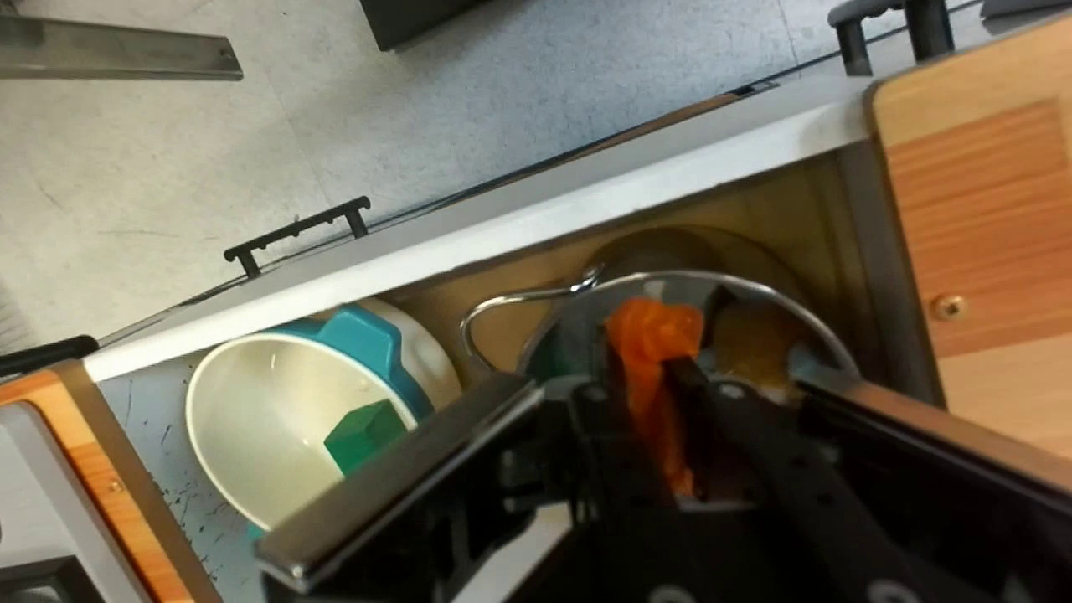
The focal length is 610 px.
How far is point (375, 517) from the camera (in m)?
0.090
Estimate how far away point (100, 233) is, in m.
1.000
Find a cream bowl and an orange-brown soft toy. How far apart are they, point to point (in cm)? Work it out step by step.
Cream bowl: pixel (251, 420), depth ~ 32.8 cm
Orange-brown soft toy: pixel (655, 331), depth ~ 15.2 cm
Gap across the image ~ 18.9 cm
Depth gap = 32.8 - 15.2 = 17.6 cm
Total distance = sqrt(gap across the image**2 + depth gap**2) = sqrt(18.9**2 + 17.6**2) = 25.8 cm
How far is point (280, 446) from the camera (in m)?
0.339
